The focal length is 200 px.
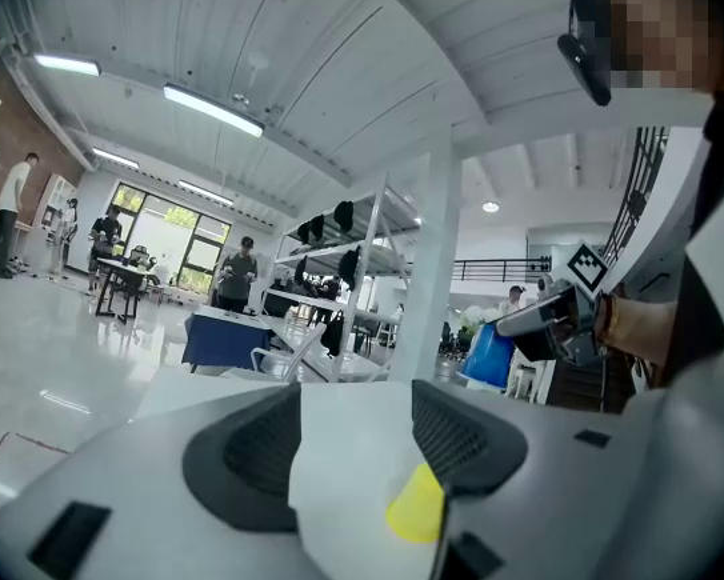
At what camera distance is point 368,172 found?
2433 mm

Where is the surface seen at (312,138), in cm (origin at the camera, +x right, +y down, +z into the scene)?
(-59.6, -187.8, 206.9)

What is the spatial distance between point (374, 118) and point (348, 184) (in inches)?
43.16

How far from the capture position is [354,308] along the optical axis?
3.879ft

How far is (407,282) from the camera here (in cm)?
151.8

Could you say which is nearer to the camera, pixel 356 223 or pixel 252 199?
pixel 356 223

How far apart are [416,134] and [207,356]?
2905 mm

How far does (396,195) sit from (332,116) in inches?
51.82

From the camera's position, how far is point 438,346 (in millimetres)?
1407

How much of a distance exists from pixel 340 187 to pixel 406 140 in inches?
50.09

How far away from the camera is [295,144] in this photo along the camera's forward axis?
2136 millimetres

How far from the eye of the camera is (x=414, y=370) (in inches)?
49.99

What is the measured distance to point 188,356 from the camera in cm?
125.1

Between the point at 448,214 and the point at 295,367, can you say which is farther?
the point at 448,214

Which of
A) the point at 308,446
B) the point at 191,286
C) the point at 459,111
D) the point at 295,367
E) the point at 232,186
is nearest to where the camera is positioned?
the point at 308,446

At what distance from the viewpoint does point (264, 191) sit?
3.59 metres

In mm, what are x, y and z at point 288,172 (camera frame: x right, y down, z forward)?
(-1192, -1926, 2875)

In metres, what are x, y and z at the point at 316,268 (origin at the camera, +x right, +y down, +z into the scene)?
(-0.535, -0.252, 2.321)

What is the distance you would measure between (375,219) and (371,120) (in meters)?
1.38

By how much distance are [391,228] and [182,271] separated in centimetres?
470.7

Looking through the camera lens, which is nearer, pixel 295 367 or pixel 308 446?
pixel 308 446

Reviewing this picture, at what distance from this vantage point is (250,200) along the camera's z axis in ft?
12.50

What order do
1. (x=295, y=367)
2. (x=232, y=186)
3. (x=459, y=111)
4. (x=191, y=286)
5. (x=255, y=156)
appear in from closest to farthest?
(x=295, y=367) < (x=459, y=111) < (x=255, y=156) < (x=232, y=186) < (x=191, y=286)
